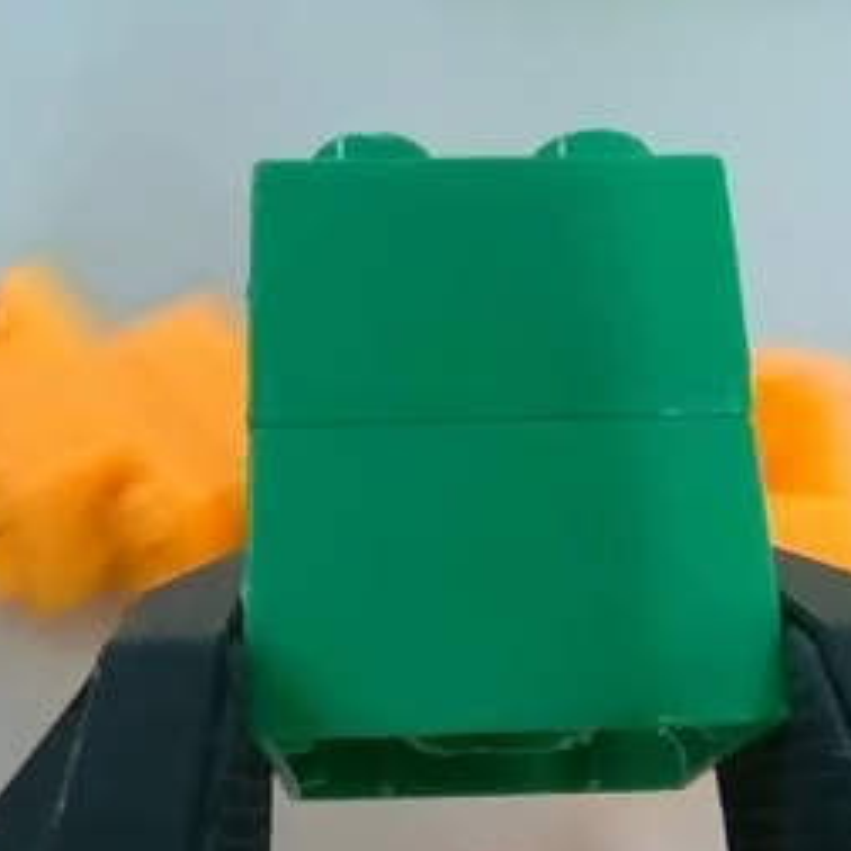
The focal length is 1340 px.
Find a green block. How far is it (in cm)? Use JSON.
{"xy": [504, 487], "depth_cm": 8.3}
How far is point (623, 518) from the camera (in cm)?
8.3
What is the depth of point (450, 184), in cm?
9.3
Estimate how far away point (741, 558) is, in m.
0.082
